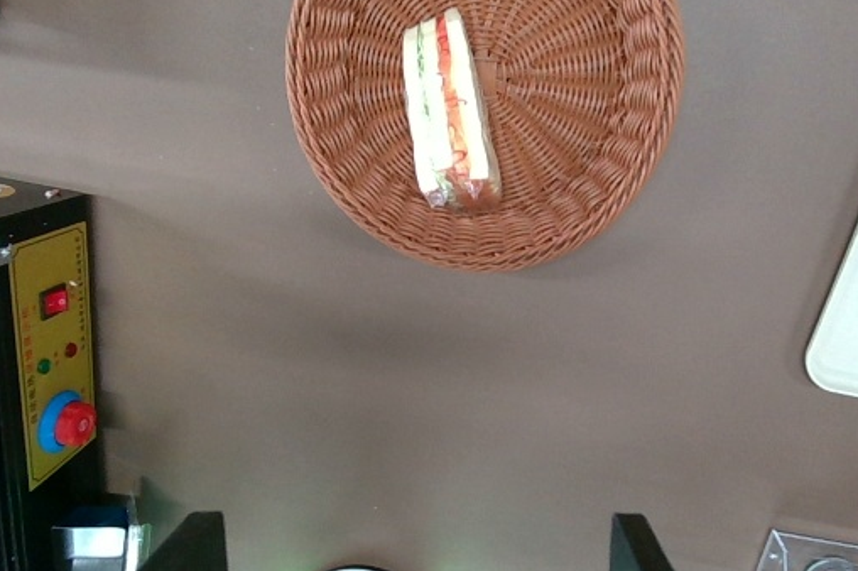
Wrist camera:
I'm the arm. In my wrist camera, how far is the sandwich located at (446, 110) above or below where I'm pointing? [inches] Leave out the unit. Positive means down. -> -5.6
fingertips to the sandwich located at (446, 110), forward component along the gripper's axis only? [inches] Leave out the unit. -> 12.4
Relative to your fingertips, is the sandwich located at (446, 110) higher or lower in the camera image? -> higher
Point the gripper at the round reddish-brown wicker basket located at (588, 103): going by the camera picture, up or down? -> up
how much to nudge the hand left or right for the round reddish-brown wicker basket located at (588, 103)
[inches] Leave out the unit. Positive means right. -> +4.2
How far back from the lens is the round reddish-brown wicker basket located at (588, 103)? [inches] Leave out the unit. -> 20.5
